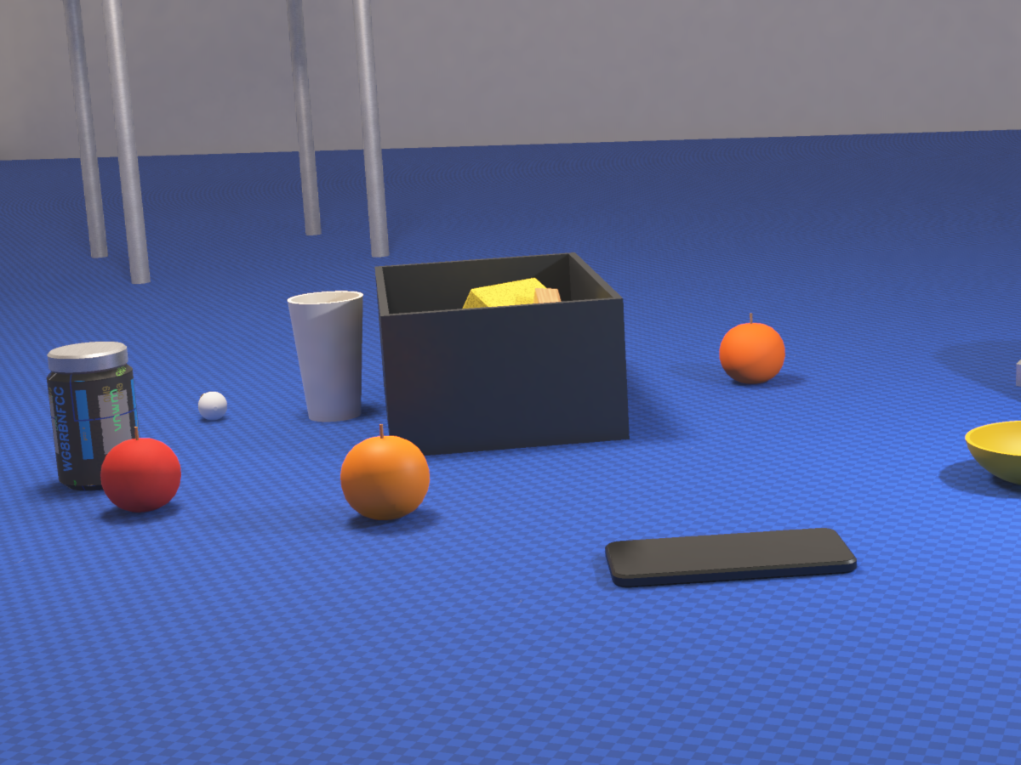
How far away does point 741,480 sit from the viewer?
49.45 inches

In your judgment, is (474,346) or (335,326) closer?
(474,346)

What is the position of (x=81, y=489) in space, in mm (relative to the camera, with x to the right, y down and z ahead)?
(-344, 86, 1337)

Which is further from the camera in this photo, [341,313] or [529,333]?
[341,313]

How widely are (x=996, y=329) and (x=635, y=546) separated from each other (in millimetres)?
827

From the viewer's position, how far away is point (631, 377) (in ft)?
5.38

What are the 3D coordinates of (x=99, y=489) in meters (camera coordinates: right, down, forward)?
(-0.330, 0.086, 1.336)

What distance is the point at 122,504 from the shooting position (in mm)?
1250

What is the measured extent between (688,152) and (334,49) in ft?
4.45

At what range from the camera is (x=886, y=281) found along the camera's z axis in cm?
211.5

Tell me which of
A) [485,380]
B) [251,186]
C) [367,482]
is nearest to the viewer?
[367,482]

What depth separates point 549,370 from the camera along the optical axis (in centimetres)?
138.1

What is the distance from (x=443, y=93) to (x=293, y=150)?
1.815 feet

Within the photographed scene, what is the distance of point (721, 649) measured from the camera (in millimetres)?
924

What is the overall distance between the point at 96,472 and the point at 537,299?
1.334 feet

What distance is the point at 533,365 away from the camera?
1.38 metres

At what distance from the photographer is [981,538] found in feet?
3.57
